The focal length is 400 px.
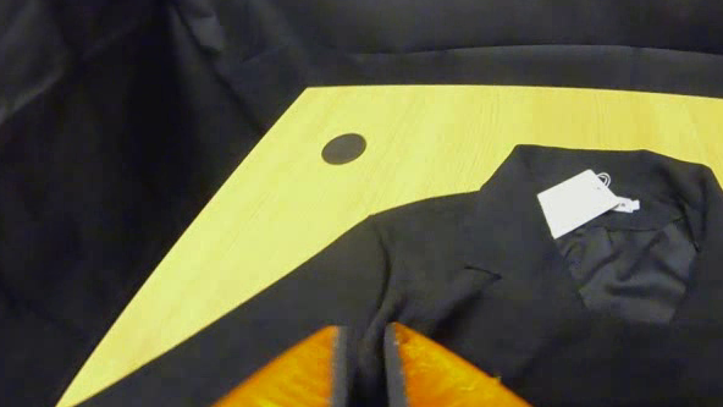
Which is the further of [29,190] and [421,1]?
[421,1]

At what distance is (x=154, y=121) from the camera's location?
667 mm

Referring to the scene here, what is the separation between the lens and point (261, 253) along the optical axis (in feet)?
1.24

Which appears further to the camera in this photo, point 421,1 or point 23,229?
point 421,1

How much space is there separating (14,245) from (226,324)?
422 millimetres

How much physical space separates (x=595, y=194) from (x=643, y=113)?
6.40 inches

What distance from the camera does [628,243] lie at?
0.27m

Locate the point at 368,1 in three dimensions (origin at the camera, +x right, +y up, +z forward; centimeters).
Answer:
(1.4, 38.1, 59.7)

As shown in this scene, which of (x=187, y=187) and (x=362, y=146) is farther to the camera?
(x=187, y=187)

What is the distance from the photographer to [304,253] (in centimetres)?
36.5

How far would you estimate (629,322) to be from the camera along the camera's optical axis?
8.79 inches

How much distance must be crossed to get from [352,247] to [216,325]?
0.458 feet

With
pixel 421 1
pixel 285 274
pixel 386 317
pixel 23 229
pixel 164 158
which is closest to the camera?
pixel 386 317

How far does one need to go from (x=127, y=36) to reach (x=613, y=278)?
31.22 inches

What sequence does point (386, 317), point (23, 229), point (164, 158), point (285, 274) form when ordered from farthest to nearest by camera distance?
1. point (164, 158)
2. point (23, 229)
3. point (285, 274)
4. point (386, 317)

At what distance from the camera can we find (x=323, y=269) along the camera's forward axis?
13.14 inches

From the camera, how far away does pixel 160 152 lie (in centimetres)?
69.0

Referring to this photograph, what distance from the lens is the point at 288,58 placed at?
2.451 ft

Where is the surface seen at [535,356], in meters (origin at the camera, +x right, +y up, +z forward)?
(0.115, -0.114, 0.230)

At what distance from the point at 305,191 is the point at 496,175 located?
199 mm

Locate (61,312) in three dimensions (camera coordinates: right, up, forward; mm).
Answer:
(-488, -208, 500)

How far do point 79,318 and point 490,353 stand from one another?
640 mm

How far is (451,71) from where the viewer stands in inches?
25.51
